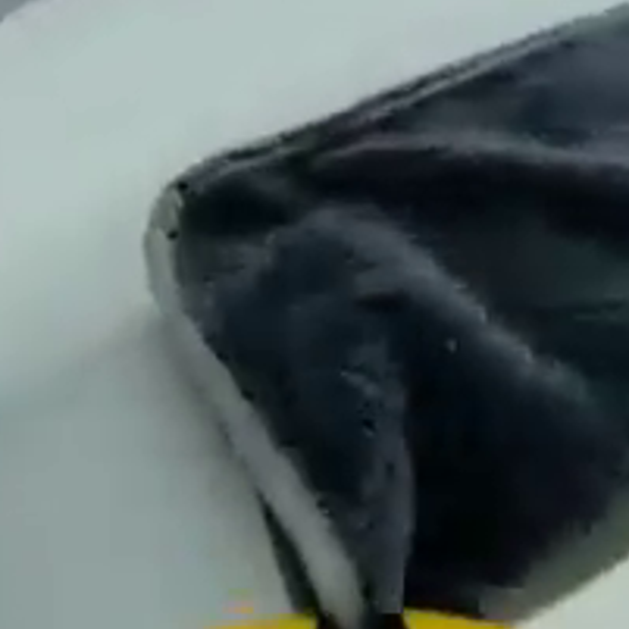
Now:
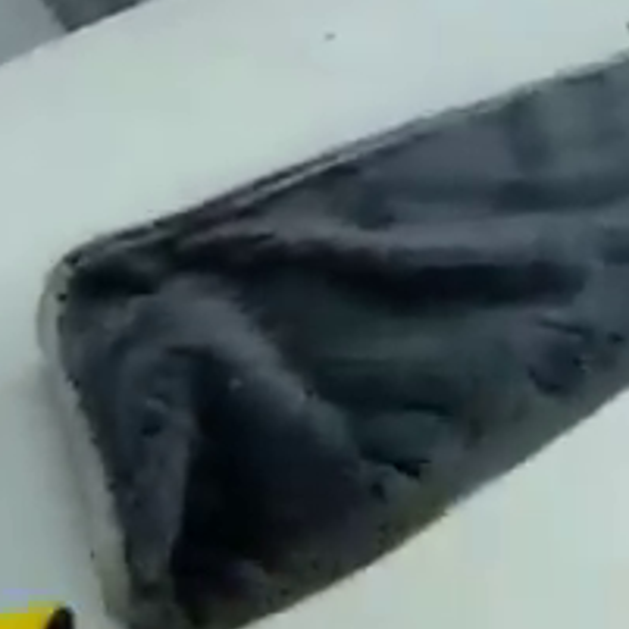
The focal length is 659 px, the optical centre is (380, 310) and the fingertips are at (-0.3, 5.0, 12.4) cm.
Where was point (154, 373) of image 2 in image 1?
[342, 337]
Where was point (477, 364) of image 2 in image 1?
out of view
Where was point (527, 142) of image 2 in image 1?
out of view
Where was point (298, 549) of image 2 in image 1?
[549, 548]
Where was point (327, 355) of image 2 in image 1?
[546, 304]
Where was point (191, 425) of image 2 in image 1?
[404, 405]
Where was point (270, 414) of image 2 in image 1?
[499, 384]
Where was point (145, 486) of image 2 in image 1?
[375, 498]
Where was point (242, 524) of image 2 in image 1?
[483, 525]
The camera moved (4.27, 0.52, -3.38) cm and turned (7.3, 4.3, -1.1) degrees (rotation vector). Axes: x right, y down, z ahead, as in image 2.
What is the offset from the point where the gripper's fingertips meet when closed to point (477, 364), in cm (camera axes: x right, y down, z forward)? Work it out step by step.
Match in image 1: out of view, so can't triangulate
Depth ≈ 17.4 cm
Right of the camera = (x - centre x) × depth / focal length = (477 - 380) × 17.4 / 659 = 2.6 cm
Down from the camera = (y - centre y) × depth / focal length = (364 - 310) × 17.4 / 659 = 1.4 cm
Offset = (right, down, depth) - fingertips = (2.6, 1.4, 17.4) - (-0.3, 5.0, 12.4) = (2.9, -3.6, 5.0) cm
If I closed now, would that point be between the fingertips? no
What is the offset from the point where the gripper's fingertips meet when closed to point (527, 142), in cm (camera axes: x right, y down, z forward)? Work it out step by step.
Match in image 1: out of view, so can't triangulate
Depth ≈ 27.0 cm
Right of the camera ≈ 6.3 cm
Down from the camera ≈ -7.2 cm
Offset = (right, down, depth) - fingertips = (6.3, -7.2, 27.0) - (-0.3, 5.0, 12.4) = (6.6, -12.2, 14.6) cm
If I closed now, would that point be between the fingertips? no
